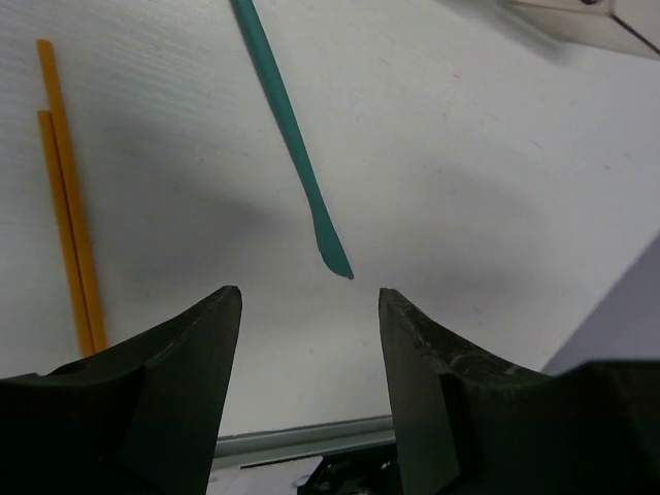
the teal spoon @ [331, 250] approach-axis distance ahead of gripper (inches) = 3
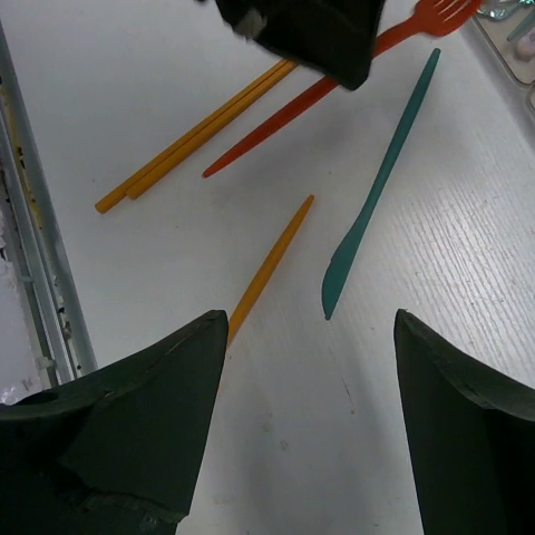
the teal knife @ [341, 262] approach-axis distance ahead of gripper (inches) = 4
